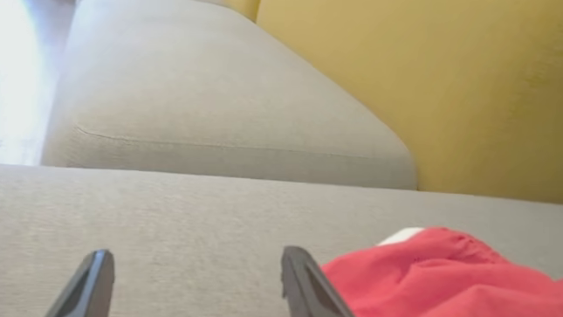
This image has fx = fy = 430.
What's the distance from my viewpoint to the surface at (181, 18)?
110.7 cm
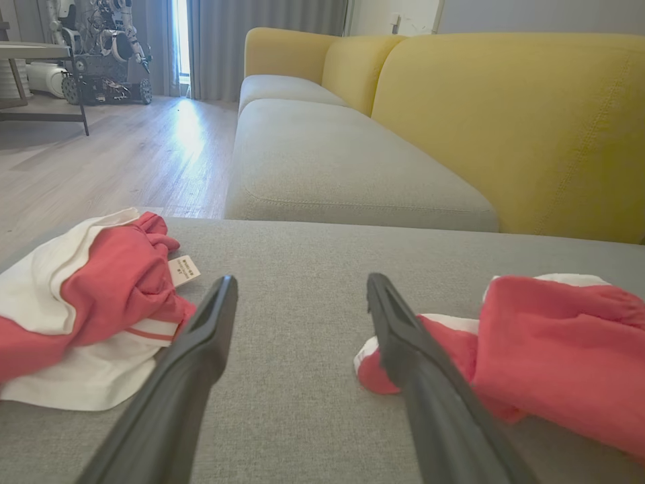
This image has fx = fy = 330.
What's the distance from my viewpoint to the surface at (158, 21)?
303.1 cm
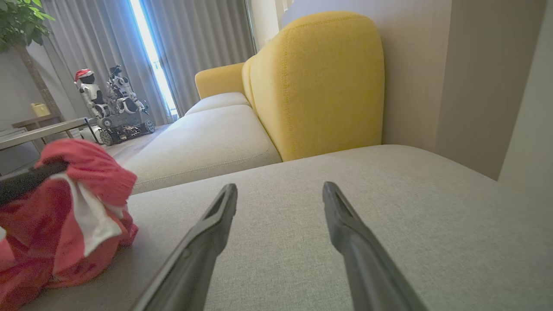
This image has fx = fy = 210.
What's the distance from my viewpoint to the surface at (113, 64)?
317.2 cm
